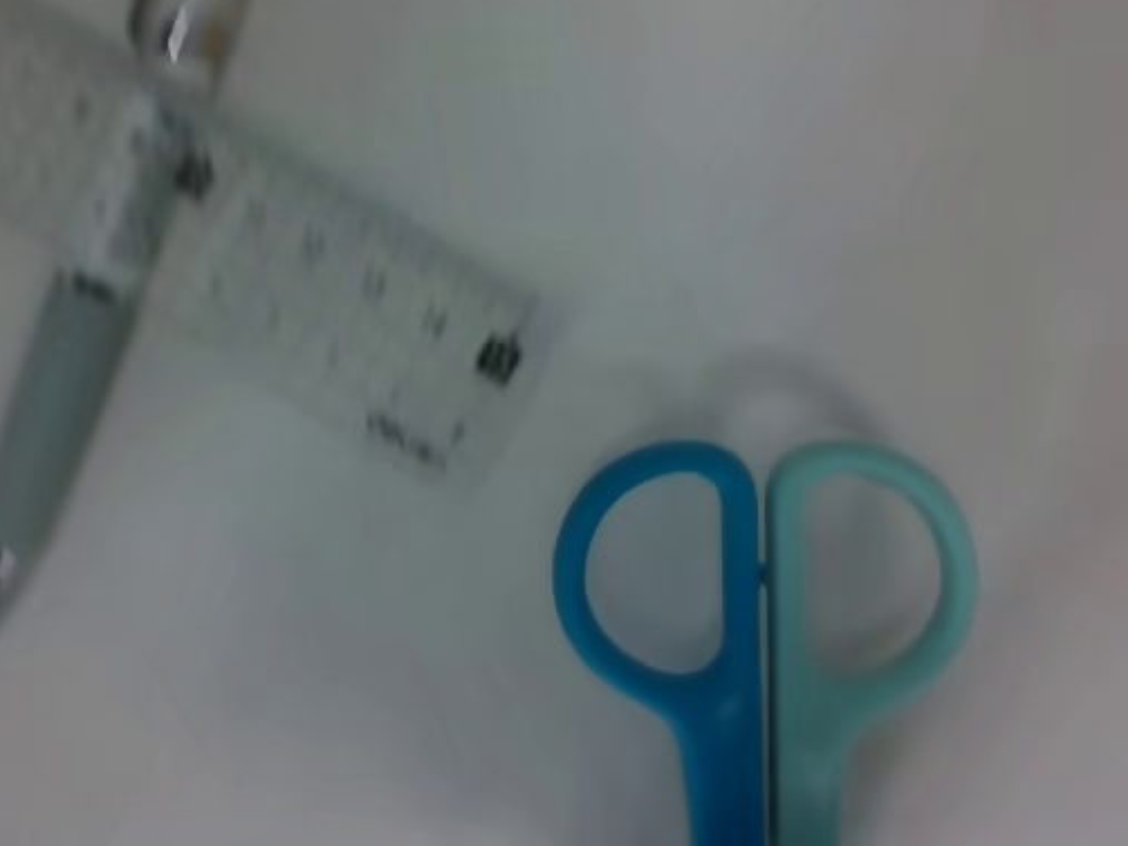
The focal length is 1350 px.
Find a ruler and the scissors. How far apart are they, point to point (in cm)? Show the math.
Ruler: at (398, 339), depth ≈ 18.8 cm
Scissors: at (821, 710), depth ≈ 18.3 cm
Offset across the image ≈ 7.5 cm
Depth offset = 18.8 − 18.3 = 0.5 cm
Total distance = √(offset across the image² + depth offset²) = √(7.5² + 0.5²) = 7.5 cm
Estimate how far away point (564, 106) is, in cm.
19.4
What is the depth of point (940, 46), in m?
0.19
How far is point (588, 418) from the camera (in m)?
0.19
